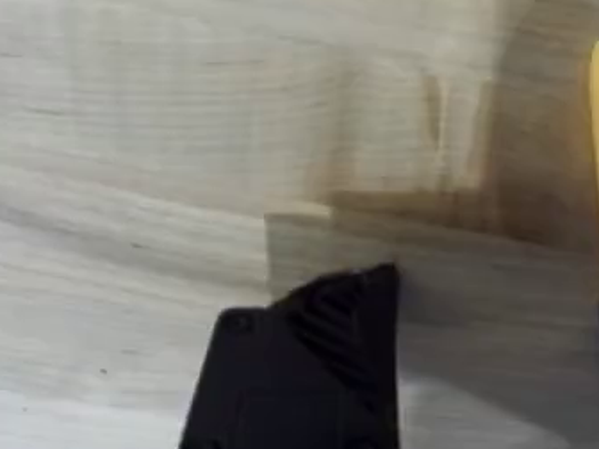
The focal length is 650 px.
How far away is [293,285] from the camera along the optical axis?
21.1cm

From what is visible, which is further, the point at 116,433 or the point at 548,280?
the point at 116,433

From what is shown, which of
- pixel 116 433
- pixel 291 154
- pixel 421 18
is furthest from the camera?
pixel 116 433

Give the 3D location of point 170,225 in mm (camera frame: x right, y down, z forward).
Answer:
(-39, 0, 209)

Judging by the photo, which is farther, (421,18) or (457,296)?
(457,296)

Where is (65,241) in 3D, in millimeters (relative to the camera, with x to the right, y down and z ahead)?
(-72, 5, 216)

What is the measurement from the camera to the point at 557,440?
22.1 centimetres

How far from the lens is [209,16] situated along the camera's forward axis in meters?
0.182

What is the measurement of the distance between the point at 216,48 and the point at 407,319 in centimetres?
10.1

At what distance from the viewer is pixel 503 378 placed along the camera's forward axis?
0.703ft

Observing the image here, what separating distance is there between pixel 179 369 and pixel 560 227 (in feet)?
0.445

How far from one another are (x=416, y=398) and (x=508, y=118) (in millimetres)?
102

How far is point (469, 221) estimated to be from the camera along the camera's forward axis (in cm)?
19.4

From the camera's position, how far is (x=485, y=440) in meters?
0.225

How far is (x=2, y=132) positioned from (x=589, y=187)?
6.81 inches

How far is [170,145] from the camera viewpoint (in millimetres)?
198

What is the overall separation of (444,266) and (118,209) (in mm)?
102

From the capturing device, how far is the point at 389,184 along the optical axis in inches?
7.60

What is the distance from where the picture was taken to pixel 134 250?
0.701 ft

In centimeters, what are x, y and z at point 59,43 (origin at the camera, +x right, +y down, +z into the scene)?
(-6.5, -5.0, 19.1)

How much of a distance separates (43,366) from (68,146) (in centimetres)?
8.0

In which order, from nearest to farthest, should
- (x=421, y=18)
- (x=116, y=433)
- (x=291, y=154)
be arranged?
(x=421, y=18) < (x=291, y=154) < (x=116, y=433)

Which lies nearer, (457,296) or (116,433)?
(457,296)
